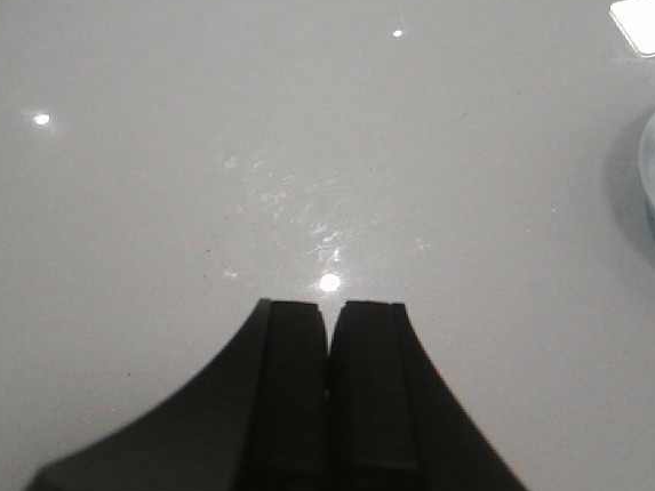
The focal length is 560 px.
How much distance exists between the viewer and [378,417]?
0.263 ft

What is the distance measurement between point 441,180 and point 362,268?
8.9 cm

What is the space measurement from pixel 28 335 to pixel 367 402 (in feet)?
1.200

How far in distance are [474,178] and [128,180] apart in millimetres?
269

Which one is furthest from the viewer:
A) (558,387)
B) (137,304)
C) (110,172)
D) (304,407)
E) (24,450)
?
(110,172)

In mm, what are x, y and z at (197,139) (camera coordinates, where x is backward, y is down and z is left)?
(-463, -88, 108)

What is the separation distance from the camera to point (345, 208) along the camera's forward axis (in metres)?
0.398

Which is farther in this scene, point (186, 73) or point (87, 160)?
point (186, 73)

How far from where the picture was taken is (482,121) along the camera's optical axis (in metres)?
0.422

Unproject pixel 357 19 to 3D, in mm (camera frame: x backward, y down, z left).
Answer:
(-517, -212, -28)

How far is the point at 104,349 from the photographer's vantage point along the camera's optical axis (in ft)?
1.205

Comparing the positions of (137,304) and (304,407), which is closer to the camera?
(304,407)

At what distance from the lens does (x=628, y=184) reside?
37.0 cm

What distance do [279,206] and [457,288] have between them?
142mm

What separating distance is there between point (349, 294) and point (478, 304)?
0.080 meters

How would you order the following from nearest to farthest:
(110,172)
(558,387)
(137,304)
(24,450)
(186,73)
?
(558,387) → (24,450) → (137,304) → (110,172) → (186,73)

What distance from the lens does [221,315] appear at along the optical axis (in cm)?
36.7

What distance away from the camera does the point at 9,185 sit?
468 mm

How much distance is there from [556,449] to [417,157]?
21.4 cm

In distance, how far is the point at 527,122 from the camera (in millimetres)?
414

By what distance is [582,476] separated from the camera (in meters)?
0.285

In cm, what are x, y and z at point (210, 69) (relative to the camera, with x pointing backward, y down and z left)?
(-51.3, -16.3, 10.8)

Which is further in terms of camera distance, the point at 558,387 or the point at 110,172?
the point at 110,172
